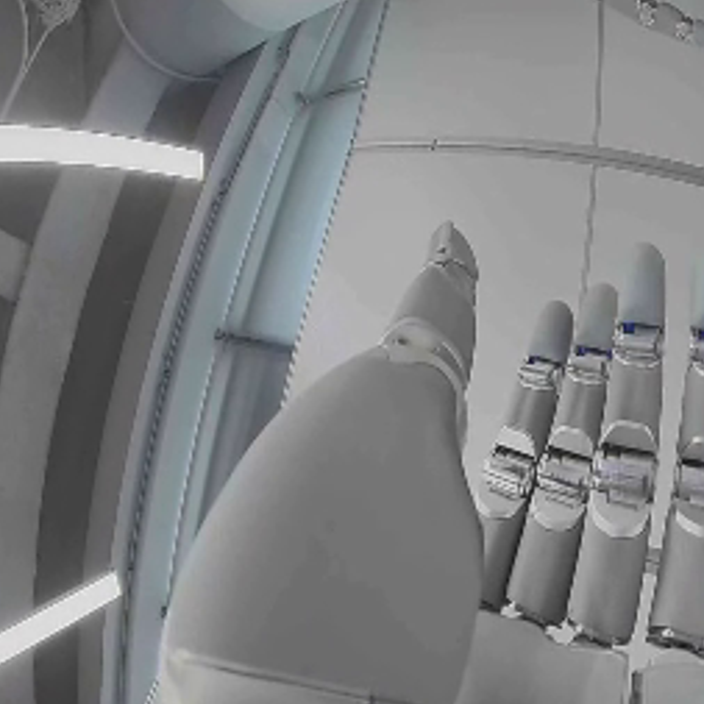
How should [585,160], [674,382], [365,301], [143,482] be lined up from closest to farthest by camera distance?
[674,382] < [585,160] < [365,301] < [143,482]

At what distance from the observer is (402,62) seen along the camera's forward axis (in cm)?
122.7

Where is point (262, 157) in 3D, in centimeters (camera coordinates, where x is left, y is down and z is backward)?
(49.6, -83.0, -194.8)

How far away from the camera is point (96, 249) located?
5.906ft

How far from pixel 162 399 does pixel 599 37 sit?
2.074 metres

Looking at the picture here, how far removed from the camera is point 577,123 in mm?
865

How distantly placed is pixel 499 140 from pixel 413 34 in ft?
1.837

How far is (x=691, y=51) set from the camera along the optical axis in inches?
26.66

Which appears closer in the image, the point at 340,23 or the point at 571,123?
the point at 571,123

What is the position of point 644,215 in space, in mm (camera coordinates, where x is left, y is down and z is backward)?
(-715, -295, -743)

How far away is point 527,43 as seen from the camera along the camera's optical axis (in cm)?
98.6

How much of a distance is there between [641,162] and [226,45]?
1.877 meters

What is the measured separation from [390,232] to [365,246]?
8.7cm

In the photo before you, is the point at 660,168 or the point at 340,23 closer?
the point at 660,168

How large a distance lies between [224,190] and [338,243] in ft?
2.952

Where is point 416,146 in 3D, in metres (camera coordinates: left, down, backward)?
(-0.185, -0.524, -1.130)

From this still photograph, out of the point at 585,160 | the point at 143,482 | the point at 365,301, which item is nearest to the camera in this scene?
the point at 585,160

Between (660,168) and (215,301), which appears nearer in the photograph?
(660,168)

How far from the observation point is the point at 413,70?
1.193 metres

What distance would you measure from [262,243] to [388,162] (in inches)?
38.40

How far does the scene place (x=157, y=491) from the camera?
169.0 centimetres

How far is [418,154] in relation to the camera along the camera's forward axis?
1.119 metres

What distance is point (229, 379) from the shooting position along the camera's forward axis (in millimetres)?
1913
